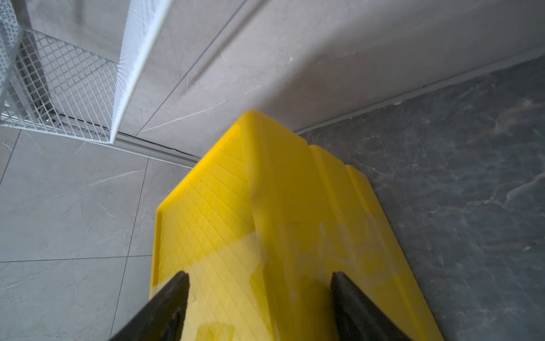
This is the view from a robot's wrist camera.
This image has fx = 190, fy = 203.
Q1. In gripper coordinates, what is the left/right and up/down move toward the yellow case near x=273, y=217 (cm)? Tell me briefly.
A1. It's 0.5 cm right and 2.5 cm up.

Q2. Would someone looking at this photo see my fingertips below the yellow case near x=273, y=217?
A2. Yes.

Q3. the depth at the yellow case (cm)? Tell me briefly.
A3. 9.6 cm from the camera.

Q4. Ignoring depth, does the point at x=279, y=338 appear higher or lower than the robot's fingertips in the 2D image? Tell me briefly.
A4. In the 2D image, the point at x=279, y=338 appears lower than the robot's fingertips.

